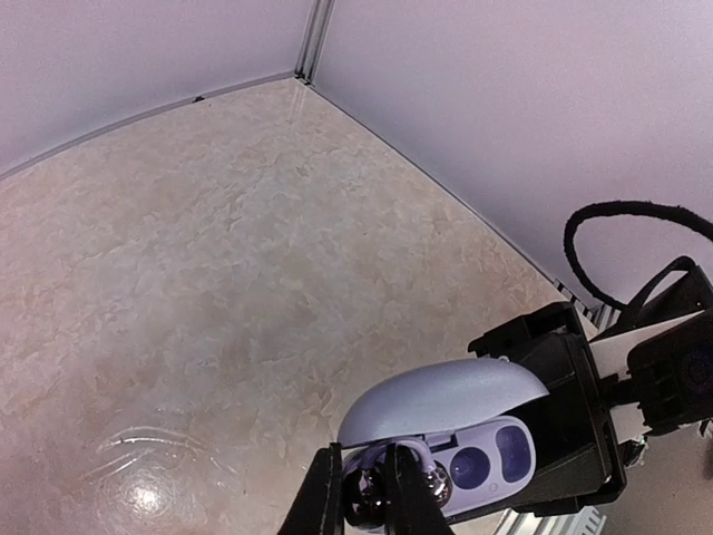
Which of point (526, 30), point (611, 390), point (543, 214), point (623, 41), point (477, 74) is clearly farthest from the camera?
point (543, 214)

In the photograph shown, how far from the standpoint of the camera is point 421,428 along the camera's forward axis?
3.46 inches

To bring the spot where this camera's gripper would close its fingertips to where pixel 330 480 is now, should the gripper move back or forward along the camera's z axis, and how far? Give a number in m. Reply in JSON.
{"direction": "back", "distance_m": 0.017}

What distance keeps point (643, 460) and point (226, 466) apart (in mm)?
517

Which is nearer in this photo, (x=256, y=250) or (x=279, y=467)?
(x=279, y=467)

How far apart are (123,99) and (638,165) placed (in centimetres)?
77.7

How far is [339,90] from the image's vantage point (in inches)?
29.48

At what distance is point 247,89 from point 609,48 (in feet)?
1.92

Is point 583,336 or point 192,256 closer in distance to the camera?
point 583,336

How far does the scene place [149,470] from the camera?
265 mm

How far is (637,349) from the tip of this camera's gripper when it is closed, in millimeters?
106

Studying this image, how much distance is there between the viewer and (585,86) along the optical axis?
44.9 centimetres

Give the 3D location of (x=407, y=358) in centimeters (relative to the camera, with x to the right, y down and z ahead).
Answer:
(5.2, 9.4, 40.4)

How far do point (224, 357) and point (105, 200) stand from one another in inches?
10.08

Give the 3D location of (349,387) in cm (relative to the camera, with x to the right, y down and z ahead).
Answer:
(-0.8, 11.4, 36.6)

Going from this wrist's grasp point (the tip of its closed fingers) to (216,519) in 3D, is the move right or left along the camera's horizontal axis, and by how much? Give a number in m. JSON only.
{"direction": "left", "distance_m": 0.115}

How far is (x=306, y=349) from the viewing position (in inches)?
14.88

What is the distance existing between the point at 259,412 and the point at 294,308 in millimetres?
118

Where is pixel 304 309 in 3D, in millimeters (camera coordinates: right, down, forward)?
(-55, 42, 405)

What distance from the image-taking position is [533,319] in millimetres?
173

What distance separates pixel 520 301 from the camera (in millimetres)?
505

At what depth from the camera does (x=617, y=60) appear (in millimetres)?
398

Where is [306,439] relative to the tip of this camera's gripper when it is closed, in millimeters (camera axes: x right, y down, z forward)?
(-46, 100, 230)

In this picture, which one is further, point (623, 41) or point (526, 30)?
point (526, 30)

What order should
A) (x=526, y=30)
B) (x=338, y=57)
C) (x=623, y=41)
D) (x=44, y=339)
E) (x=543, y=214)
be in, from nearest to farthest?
(x=44, y=339) → (x=623, y=41) → (x=526, y=30) → (x=543, y=214) → (x=338, y=57)

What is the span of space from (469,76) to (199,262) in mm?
486

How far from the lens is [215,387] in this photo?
0.33 m
